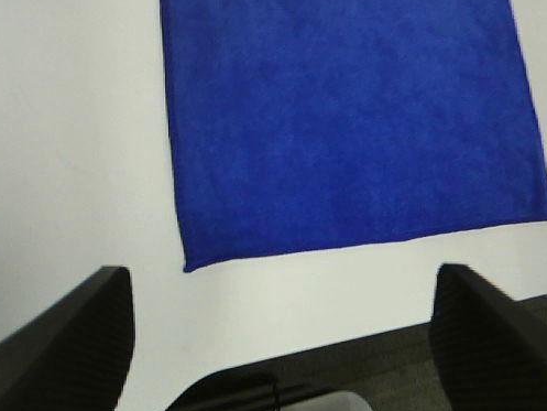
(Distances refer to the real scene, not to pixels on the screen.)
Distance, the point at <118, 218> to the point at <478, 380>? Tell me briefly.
23.5 cm

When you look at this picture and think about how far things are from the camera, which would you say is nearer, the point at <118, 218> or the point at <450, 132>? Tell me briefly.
The point at <118, 218> is in front.

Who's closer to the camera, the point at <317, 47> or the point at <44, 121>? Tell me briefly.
Looks like the point at <44, 121>.

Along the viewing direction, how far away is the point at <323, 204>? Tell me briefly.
Roughly 36.5 cm.

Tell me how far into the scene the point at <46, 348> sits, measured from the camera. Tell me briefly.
About 8.5 cm.

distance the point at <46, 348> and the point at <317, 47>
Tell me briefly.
That's roughly 32.9 cm.

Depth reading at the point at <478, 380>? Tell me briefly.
Maybe 10.1 cm.

